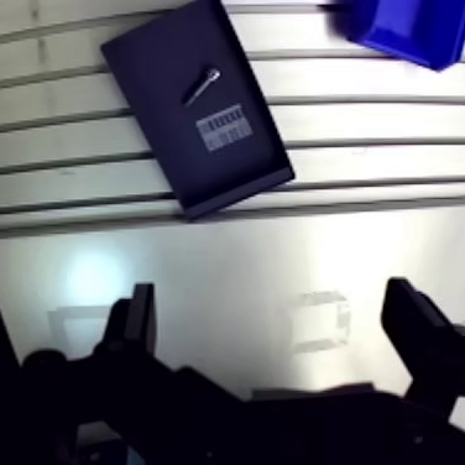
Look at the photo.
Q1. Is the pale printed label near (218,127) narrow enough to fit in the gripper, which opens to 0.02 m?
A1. No.

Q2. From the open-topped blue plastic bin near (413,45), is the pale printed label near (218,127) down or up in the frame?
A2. down

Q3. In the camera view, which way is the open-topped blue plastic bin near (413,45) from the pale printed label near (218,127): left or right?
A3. right

